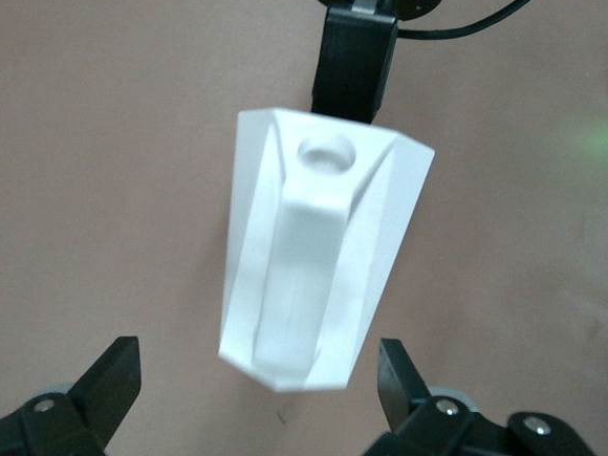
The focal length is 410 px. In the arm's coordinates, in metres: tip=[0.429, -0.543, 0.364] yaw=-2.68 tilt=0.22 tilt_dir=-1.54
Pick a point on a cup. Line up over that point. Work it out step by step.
Cup: at (318, 268)
Where the gripper would land: (256, 340)
Error right in the picture ≈ 0.029 m
Error up in the picture ≈ 0.037 m
Picture right, in the arm's axes = (cos(yaw), sin(yaw)) = (cos(-2.68), sin(-2.68)) = (-0.895, -0.445)
Picture up, in the arm's axes = (-sin(yaw), cos(yaw)) = (0.445, -0.895)
Move = error right × picture right + error up × picture up = 0.029 × (-0.895, -0.445) + 0.037 × (0.445, -0.895) = (-0.009, -0.046) m
New position = tip + move = (0.429, -0.543) + (-0.009, -0.046) = (0.420, -0.589) m
Length of the move = √((-0.009)² + (-0.046)²) = 0.047 m
Lined up before the move (within 0.02 m)? 0.047 ≥ 0.02, so no
